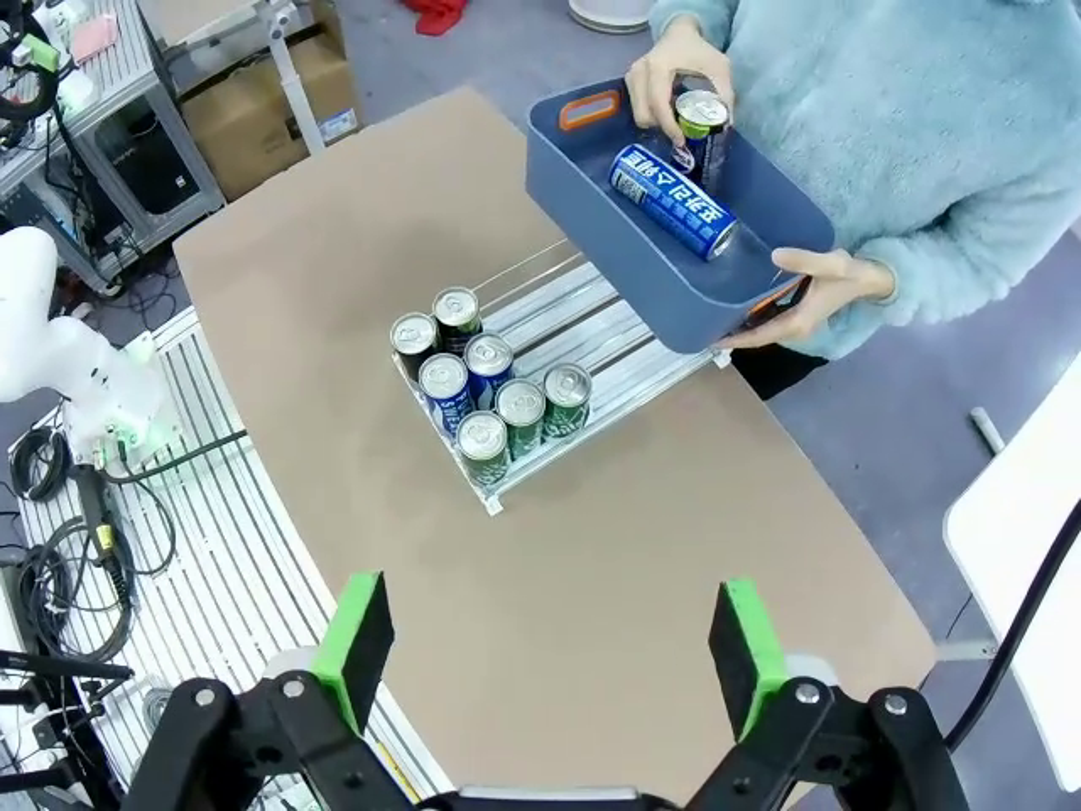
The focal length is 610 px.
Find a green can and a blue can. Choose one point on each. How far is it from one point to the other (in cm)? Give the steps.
Green can: pixel (568, 384), depth ≈ 63.0 cm
Blue can: pixel (445, 379), depth ≈ 62.8 cm
Difference in the image plane ≈ 12.8 cm
Depth difference = 63.0 - 62.8 = 0.2 cm
Straight-line distance = √(difference in the image plane² + depth difference²) = √(12.8² + 0.2²) = 12.8 cm
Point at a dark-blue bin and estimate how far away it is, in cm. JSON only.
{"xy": [688, 299], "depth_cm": 47.9}
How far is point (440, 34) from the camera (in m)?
2.275
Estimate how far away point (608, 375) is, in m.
0.782
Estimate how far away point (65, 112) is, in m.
1.160
